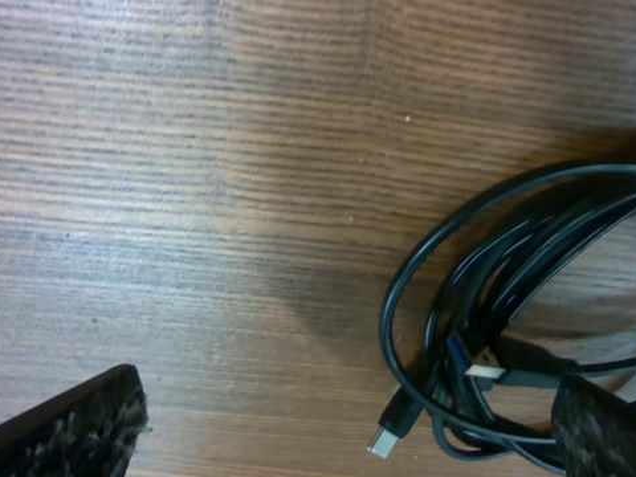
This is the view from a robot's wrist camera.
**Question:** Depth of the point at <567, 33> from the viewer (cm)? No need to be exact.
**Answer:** 10

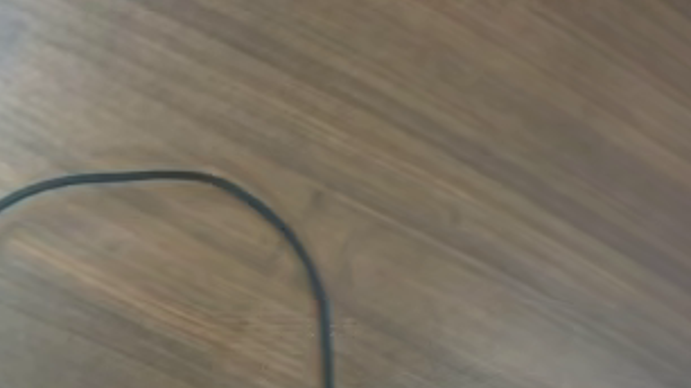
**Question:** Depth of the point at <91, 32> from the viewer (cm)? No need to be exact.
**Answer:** 35

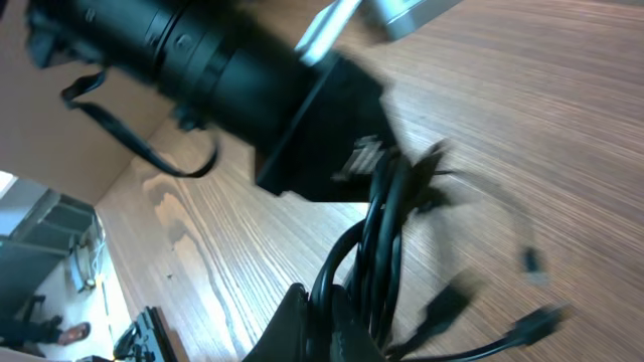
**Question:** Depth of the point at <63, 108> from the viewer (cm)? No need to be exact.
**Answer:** 68

